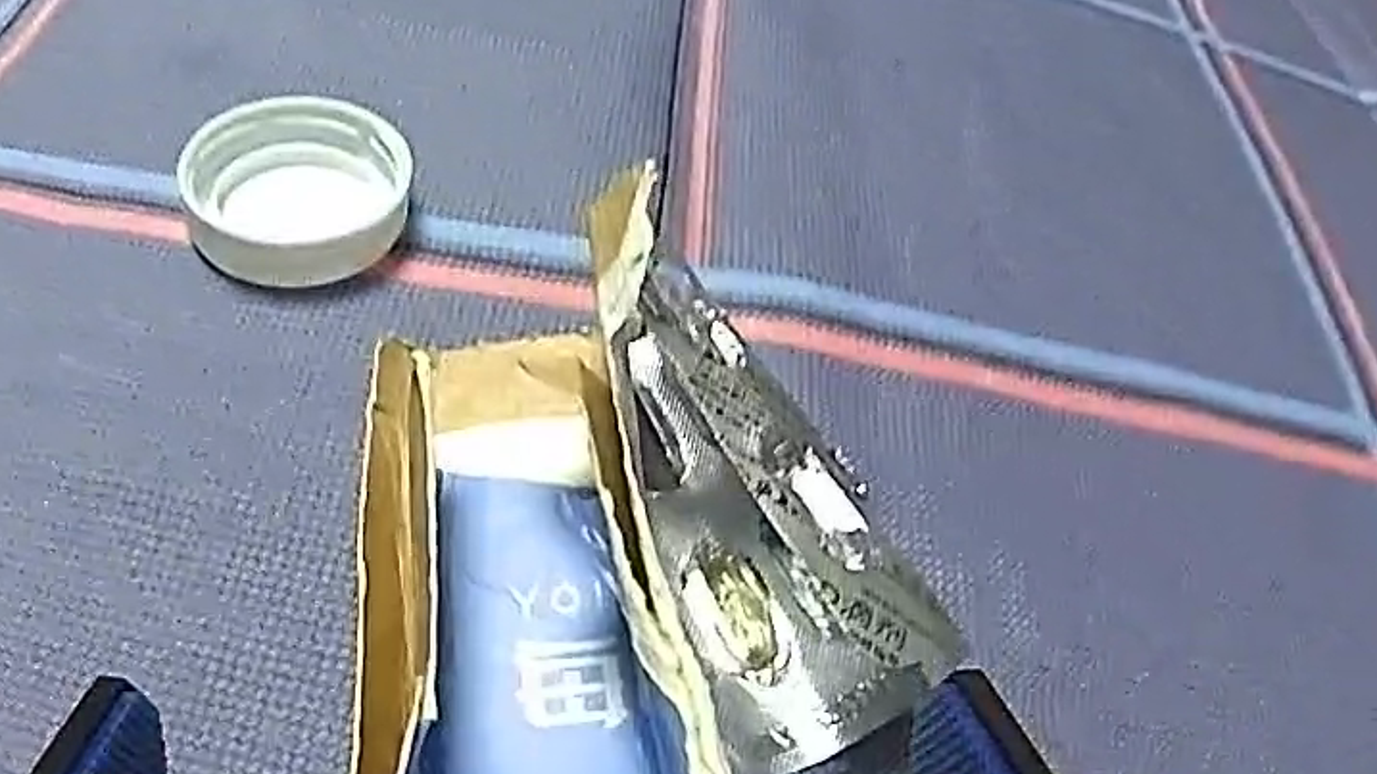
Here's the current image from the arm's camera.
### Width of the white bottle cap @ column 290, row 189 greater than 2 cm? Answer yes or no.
yes

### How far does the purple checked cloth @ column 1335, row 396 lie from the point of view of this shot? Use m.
It's 0.212 m away.

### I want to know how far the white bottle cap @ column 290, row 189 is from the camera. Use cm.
I'd say 20.1 cm.

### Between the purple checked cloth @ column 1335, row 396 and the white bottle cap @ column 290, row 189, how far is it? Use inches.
Close to 8.5 in.

